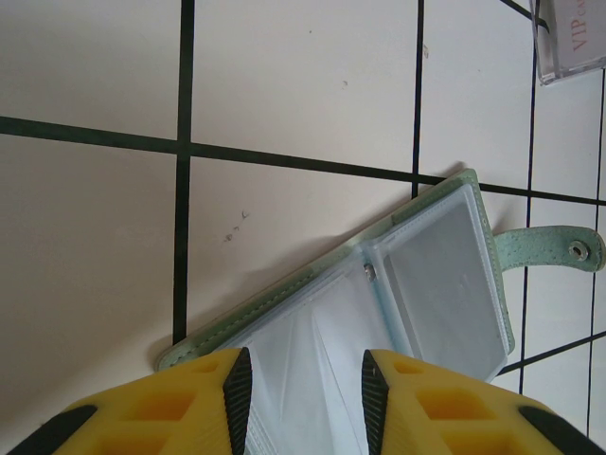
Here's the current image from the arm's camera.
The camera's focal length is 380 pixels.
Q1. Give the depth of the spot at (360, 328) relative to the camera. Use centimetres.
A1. That's 14.7 cm.

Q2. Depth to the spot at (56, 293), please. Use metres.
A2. That's 0.093 m.

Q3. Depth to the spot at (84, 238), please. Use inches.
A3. The depth is 3.8 in.

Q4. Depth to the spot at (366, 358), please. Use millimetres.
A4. The spot at (366, 358) sits about 88 mm away.

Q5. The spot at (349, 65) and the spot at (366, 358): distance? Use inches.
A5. About 4.2 in.

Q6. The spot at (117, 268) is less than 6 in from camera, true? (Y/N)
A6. Y.

